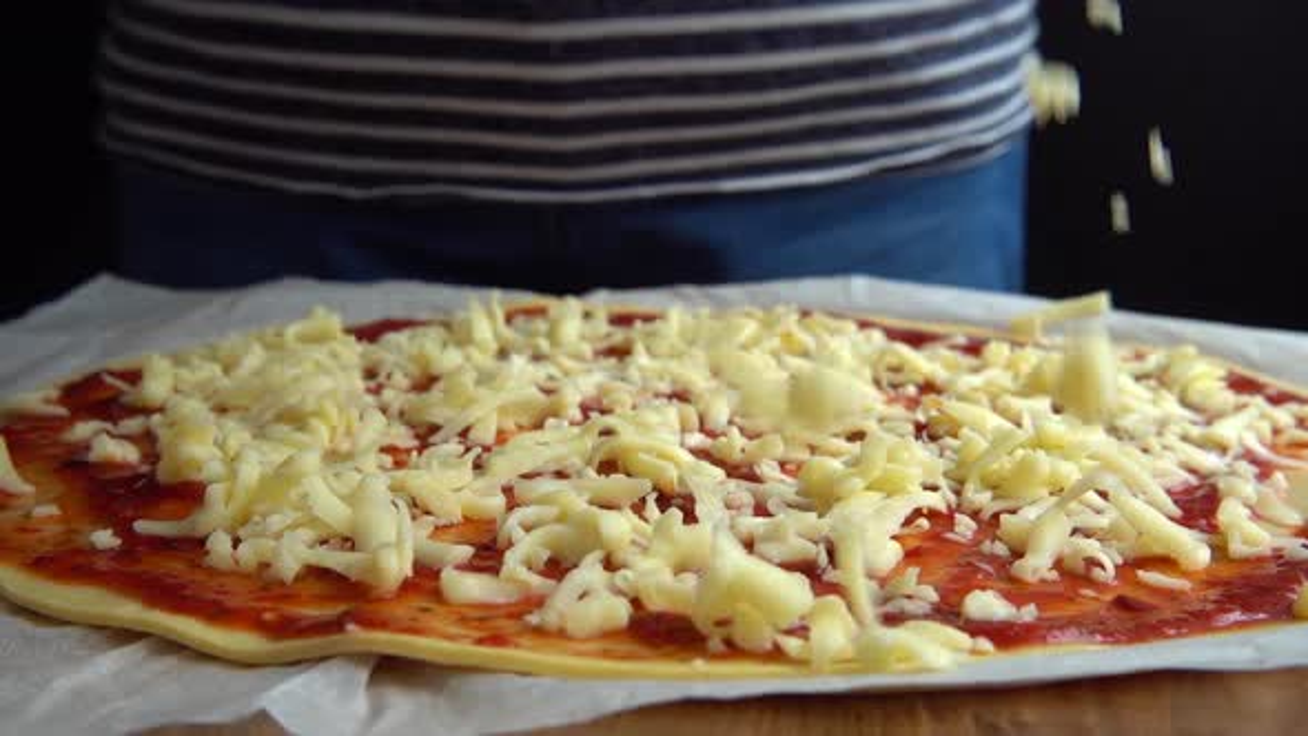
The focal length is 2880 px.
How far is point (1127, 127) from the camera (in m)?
1.319
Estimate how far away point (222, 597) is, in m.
0.777
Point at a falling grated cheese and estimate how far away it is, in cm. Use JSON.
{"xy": [1060, 313], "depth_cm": 100.6}
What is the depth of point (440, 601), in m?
0.769
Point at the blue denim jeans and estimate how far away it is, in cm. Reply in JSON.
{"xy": [588, 240], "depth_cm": 106.8}
